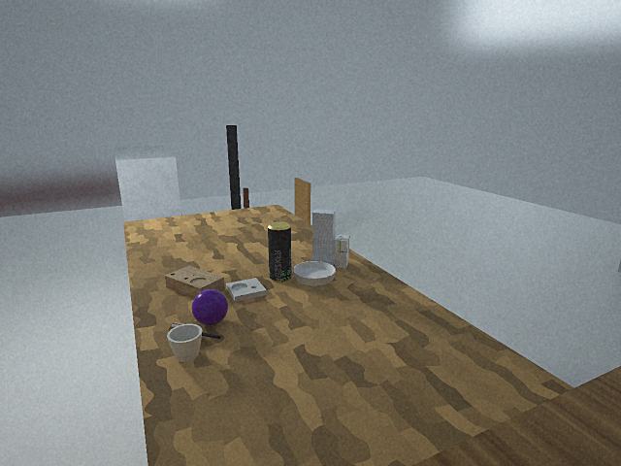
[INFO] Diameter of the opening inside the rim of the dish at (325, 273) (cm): 10 cm
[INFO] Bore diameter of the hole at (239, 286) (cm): 4 cm
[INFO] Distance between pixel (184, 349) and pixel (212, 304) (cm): 11 cm
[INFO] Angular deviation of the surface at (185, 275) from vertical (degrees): 90 deg
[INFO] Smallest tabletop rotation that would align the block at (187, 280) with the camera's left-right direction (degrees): 34 deg
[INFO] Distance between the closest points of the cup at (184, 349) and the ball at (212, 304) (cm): 4 cm
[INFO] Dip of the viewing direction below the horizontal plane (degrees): 19 deg
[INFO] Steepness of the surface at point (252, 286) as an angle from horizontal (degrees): 0 deg
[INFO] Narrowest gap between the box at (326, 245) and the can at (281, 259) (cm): 7 cm
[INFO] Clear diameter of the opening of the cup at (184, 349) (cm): 5 cm
